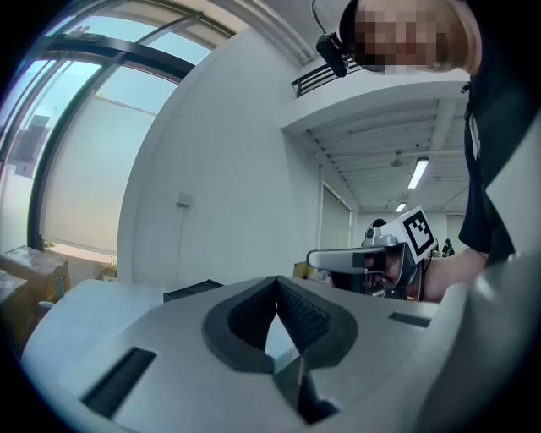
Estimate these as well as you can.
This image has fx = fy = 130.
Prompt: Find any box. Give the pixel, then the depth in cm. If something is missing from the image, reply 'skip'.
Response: (193,290), 44.3 centimeters

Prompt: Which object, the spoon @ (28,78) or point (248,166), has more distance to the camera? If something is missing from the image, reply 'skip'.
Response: skip

